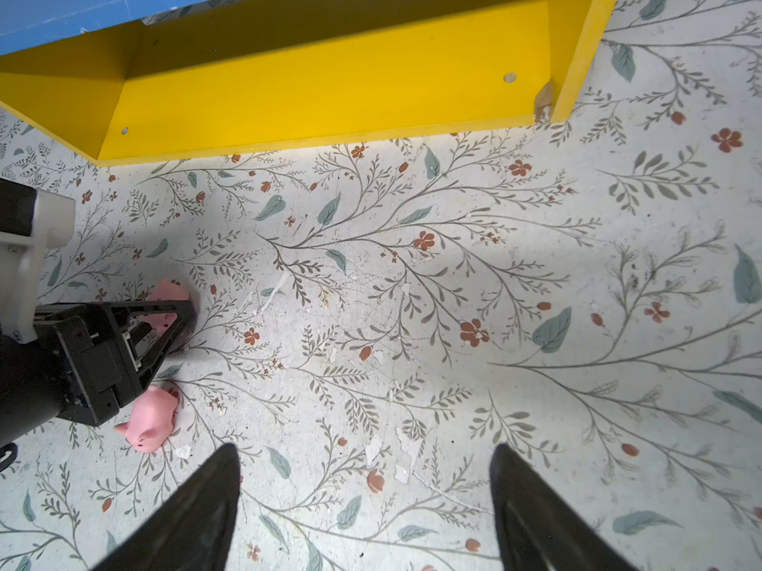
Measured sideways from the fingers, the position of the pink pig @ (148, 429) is 16.6 cm to the left.
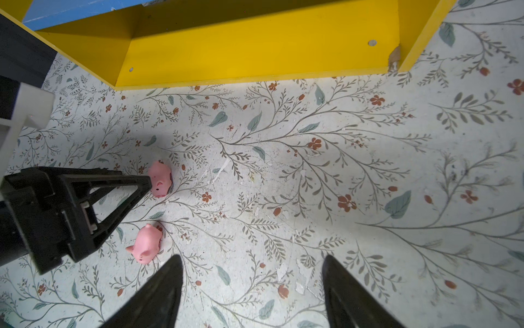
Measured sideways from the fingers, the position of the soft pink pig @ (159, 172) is 13.8 cm to the left.
